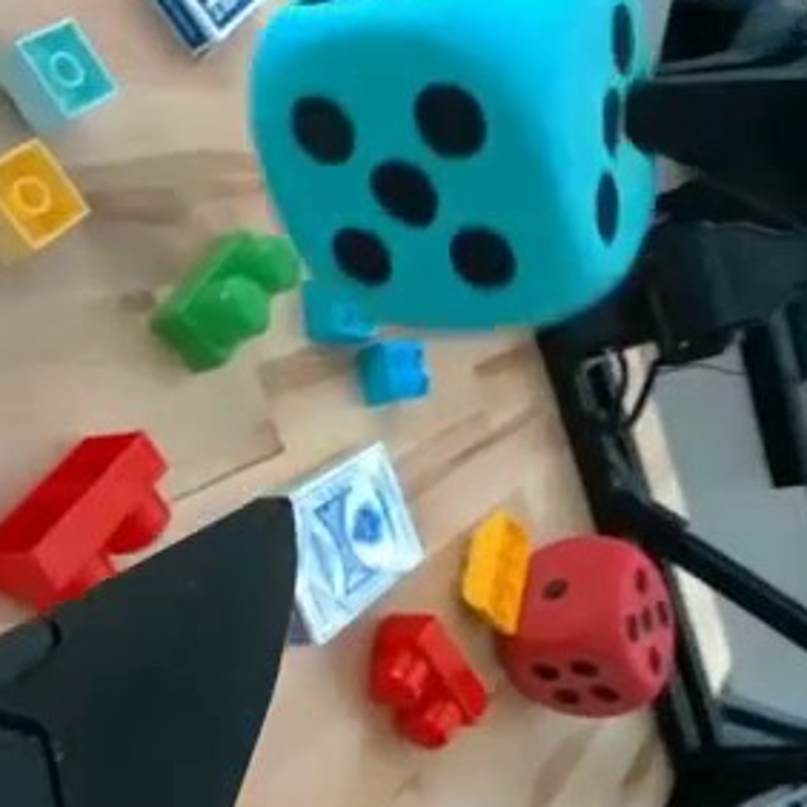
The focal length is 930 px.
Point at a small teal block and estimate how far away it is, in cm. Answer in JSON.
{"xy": [52, 75], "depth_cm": 34.7}
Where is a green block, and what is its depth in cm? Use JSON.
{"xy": [213, 316], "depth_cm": 38.1}
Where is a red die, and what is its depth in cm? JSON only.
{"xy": [588, 656], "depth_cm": 52.0}
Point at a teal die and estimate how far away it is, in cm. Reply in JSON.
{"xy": [447, 70], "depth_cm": 18.7}
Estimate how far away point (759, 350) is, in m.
1.062
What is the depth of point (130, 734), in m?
0.069
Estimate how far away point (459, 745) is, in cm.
49.7
